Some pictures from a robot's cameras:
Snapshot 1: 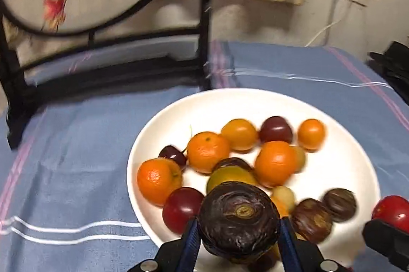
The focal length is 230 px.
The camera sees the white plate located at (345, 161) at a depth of 25.1 cm.
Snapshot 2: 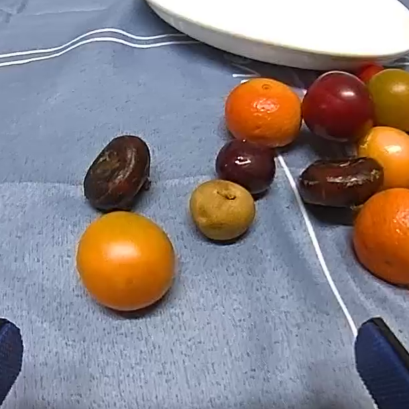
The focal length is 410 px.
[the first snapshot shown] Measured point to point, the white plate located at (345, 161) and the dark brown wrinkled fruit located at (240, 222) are 19.6 cm apart.
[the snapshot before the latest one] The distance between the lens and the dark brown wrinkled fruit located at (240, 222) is 10.6 cm.
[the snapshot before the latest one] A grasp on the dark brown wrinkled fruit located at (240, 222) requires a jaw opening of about 4.2 cm.
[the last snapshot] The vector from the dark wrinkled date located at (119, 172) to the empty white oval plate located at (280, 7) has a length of 27.1 cm.
